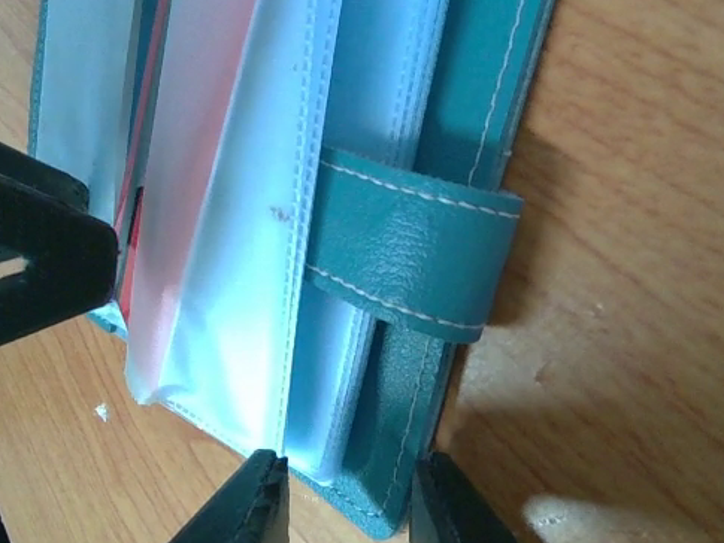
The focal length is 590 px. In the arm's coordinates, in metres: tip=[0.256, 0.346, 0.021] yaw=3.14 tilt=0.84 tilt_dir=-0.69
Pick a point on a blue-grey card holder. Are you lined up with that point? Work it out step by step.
Blue-grey card holder: pixel (381, 212)
Where the gripper would land if lowered vertically: (377, 467)
Error right in the picture ~ 0.012 m
Error up in the picture ~ 0.042 m
Picture right, in the arm's axes = (cos(yaw), sin(yaw)) = (cos(3.14), sin(3.14)) = (-1.000, 0.002)
Picture up, in the arm's axes = (-sin(yaw), cos(yaw)) = (-0.002, -1.000)
Move = error right * picture right + error up * picture up = 0.012 * (-1.000, 0.002) + 0.042 * (-0.002, -1.000) = (-0.012, -0.042) m
New position = tip + move = (0.256, 0.346) + (-0.012, -0.042) = (0.244, 0.304) m
Length of the move = sqrt((-0.012)**2 + (-0.042)**2) = 0.044 m
Lined up (within 0.02 m)? 0.044 >= 0.02, so no
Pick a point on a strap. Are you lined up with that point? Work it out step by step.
Strap: pixel (406, 245)
Where the gripper would land if lowered vertically: (377, 467)
Error right in the picture ~ 0.015 m
Error up in the picture ~ 0.037 m
Picture right, in the arm's axes = (cos(yaw), sin(yaw)) = (cos(3.14), sin(3.14)) = (-1.000, 0.002)
Picture up, in the arm's axes = (-sin(yaw), cos(yaw)) = (-0.002, -1.000)
Move = error right * picture right + error up * picture up = 0.015 * (-1.000, 0.002) + 0.037 * (-0.002, -1.000) = (-0.015, -0.037) m
New position = tip + move = (0.256, 0.346) + (-0.015, -0.037) = (0.241, 0.309) m
Length of the move = sqrt((-0.015)**2 + (-0.037)**2) = 0.040 m
Lined up (within 0.02 m)? 0.040 >= 0.02, so no
